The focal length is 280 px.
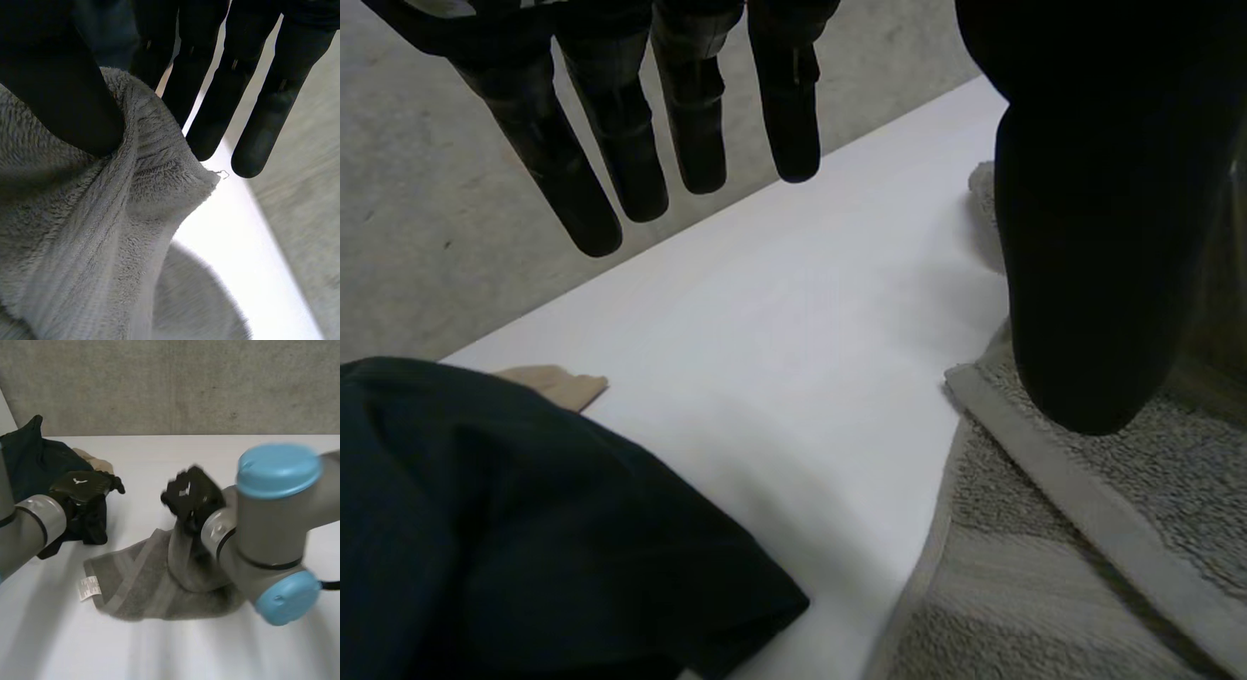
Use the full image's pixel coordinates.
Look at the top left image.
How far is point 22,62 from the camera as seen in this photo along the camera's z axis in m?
0.060

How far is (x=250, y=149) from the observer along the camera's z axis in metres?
0.134

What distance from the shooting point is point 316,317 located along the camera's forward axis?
1.844 ft

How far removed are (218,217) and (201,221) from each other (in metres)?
0.062

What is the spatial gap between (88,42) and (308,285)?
597 millimetres

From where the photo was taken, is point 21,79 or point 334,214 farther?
point 334,214

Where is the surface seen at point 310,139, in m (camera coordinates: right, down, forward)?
(0.299, -0.064, 0.600)

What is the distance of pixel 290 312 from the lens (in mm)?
492

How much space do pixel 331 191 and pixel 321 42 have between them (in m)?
0.535

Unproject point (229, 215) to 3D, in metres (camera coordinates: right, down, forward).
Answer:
(0.103, 0.080, 0.494)

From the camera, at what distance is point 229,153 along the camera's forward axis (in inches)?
26.98

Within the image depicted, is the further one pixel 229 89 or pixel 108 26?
pixel 108 26

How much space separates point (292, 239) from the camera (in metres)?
0.603

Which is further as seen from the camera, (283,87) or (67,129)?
(283,87)

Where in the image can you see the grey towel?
(78, 234)

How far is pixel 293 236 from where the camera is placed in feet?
1.975

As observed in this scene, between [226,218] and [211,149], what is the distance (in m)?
0.350

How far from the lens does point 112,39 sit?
357mm
